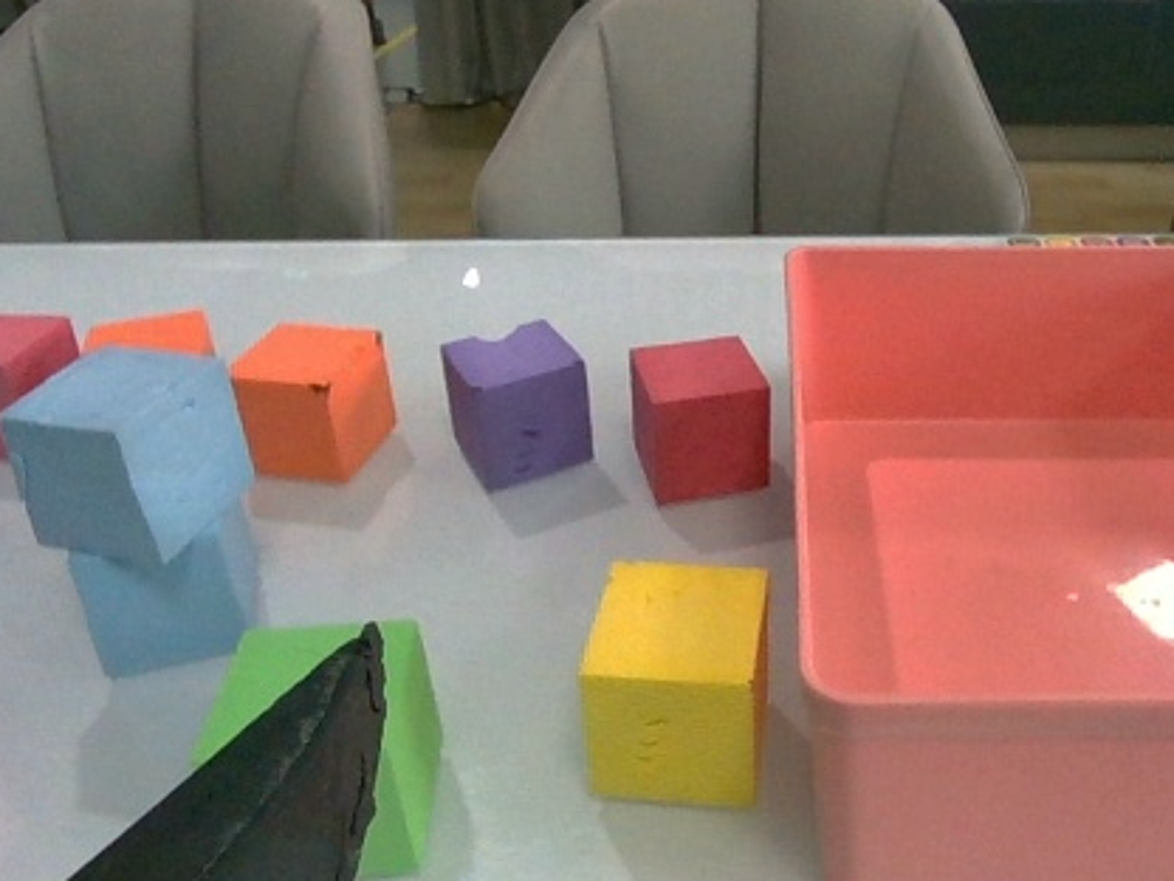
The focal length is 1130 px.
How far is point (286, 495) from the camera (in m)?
0.58
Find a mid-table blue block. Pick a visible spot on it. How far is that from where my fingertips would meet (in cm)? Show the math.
Where the fingertips would meet: pixel (801, 653), depth ≈ 10.0 cm
Mid-table blue block: pixel (131, 458), depth ≈ 40.6 cm
Ahead = object depth - fingertip depth = 40.6 - 10.0 = 30.6 cm
Right of the fingertips ≈ -21.9 cm
Down from the fingertips ≈ -0.1 cm
Straight-line distance = sqrt(ahead^2 + right^2 + down^2) = sqrt(30.6^2 + (-21.9)^2 + (-0.1)^2) = 37.6 cm
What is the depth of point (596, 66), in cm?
103.1
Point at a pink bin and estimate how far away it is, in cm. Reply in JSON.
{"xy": [1102, 484], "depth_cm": 57.5}
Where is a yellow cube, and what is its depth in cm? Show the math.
Pixel: (675, 653)
Opposite edges: (666, 799), (680, 565)
Size in the image = sqrt((680 - 666)^2 + (799 - 565)^2) = 234 px
True size ≈ 8.3 cm
Distance from the camera = focal length * true size / size in the image = 1130 * 8.3 / 234 = 40.1 cm
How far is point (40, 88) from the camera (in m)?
1.08
